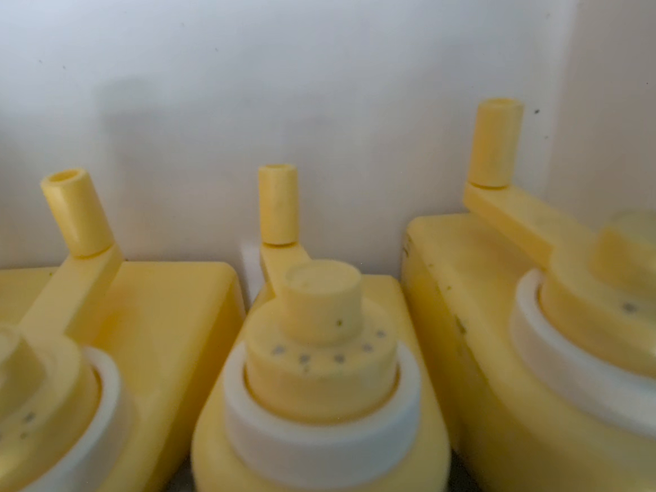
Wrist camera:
The estimated depth of the spot at (181, 363) from the camera is 8.7 cm.
A straight line from the spot at (136, 106) to the spot at (136, 25) would be 2.0 cm long.
Relative to the camera, the spot at (136, 25) sits at a depth of 9.7 cm.
The distance between the lens and the spot at (195, 0) is 9.5 cm.
The photo places the spot at (104, 92) at a depth of 10.5 cm.
